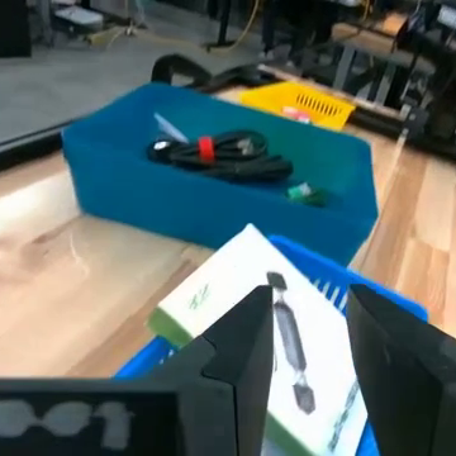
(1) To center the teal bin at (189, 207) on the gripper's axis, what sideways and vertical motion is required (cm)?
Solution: 8.1 to the left; 3.6 down
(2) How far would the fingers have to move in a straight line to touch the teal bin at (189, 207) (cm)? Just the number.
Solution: 23.2
